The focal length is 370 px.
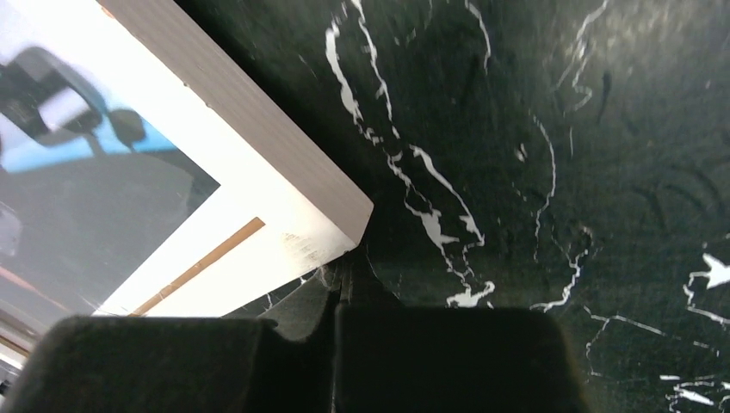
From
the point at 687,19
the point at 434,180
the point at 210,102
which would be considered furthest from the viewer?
the point at 434,180

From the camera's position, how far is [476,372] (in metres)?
0.031

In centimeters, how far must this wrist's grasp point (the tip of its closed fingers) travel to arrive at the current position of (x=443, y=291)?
4.3

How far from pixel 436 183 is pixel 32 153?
175mm

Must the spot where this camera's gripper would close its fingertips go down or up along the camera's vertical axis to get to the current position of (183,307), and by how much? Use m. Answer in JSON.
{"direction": "down", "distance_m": 0.034}

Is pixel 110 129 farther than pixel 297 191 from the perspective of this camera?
Yes

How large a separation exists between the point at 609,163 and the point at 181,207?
0.506ft

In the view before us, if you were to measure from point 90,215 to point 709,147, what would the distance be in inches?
9.40

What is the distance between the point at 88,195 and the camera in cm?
17.2

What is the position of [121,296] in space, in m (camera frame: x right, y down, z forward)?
(-0.153, 0.054, 0.232)

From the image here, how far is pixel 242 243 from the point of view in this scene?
0.474 feet

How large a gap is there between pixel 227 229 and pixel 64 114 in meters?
0.075

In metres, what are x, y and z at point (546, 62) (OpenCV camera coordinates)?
(0.043, -0.035, 0.088)

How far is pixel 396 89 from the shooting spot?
4.04 inches

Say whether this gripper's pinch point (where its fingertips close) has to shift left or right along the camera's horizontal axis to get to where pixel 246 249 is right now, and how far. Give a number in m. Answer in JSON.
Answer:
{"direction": "left", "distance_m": 0.038}

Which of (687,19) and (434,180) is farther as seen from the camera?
(434,180)

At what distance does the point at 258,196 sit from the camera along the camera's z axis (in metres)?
0.112

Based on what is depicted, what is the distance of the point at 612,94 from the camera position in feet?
0.291

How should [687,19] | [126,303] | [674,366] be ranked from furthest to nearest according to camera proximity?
[126,303]
[674,366]
[687,19]

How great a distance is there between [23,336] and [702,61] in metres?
0.519

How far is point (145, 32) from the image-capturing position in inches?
3.64

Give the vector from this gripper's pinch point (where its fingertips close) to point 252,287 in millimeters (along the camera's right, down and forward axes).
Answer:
(-39, 15, 6)

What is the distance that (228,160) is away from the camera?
0.106m

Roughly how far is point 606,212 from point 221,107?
0.113 meters

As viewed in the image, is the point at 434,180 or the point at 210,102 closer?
the point at 210,102

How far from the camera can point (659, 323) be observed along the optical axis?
13.1 centimetres

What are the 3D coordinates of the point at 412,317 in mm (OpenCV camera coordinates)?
(5, 10, 36)
